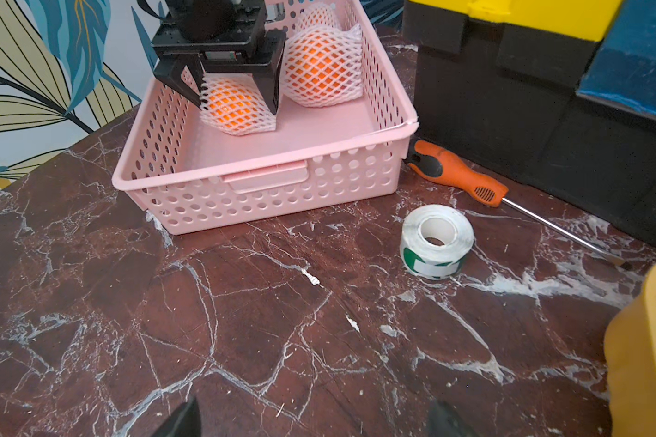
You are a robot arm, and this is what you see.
> To drag the tape roll toward the middle of the image, which side of it do you hold, right or left?
Left
> Holding the gripper still, which way must the tape roll be shifted, left or right as the camera sees it, to end up at the gripper?
Left
